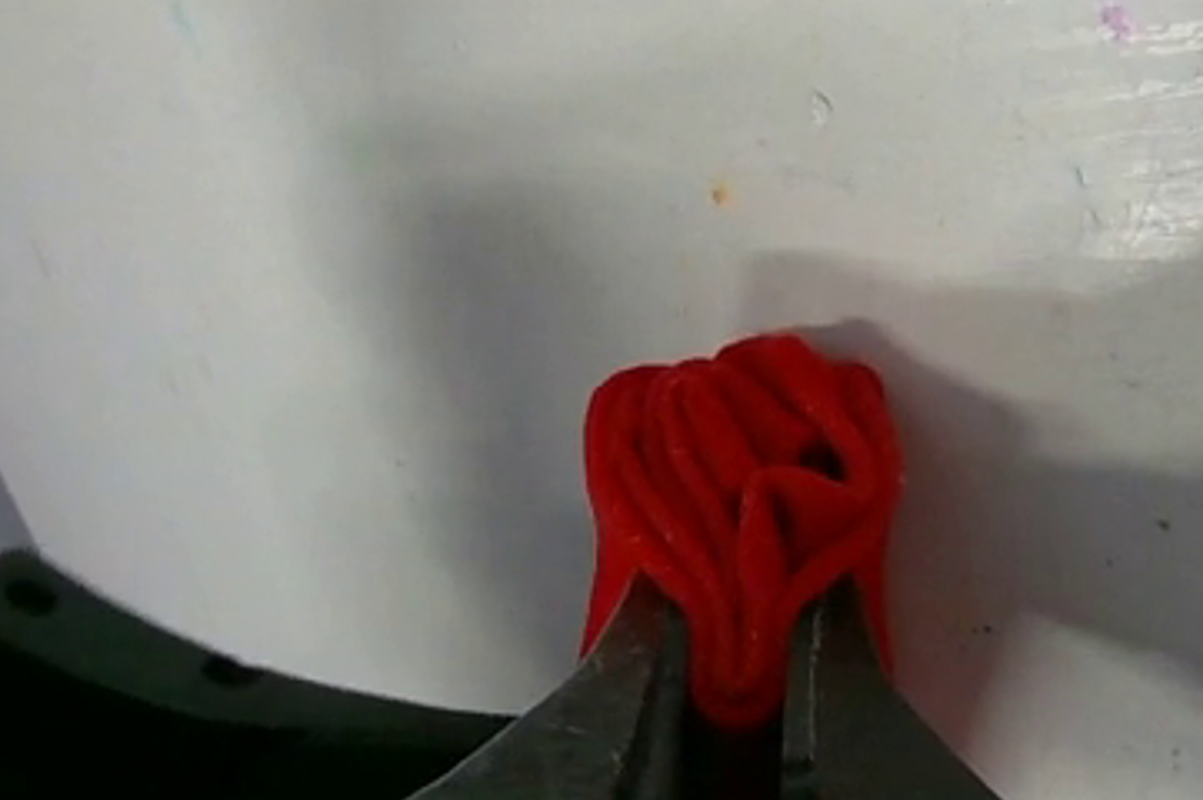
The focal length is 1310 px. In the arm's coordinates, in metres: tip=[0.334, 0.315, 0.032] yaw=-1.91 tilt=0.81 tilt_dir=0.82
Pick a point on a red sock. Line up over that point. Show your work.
Red sock: at (741, 465)
Where the gripper would land: (872, 517)
Gap right in the image ≈ 0.000 m
Gap up in the image ≈ 0.018 m
Image right, in the arm's axes = (cos(yaw), sin(yaw)) = (cos(-1.91), sin(-1.91)) = (-0.333, -0.943)
Image up, in the arm's axes = (-sin(yaw), cos(yaw)) = (0.943, -0.333)
Move = gap right * image right + gap up * image up = 0.000 * (-0.333, -0.943) + 0.018 * (0.943, -0.333) = (0.017, -0.006) m
Target = tip + move = (0.334, 0.315) + (0.017, -0.006) = (0.351, 0.309) m
Distance to move = sqrt(0.017^2 + (-0.006)^2) = 0.018 m
Lined up before moving (within 0.02 m)? 0.018 < 0.02, so yes
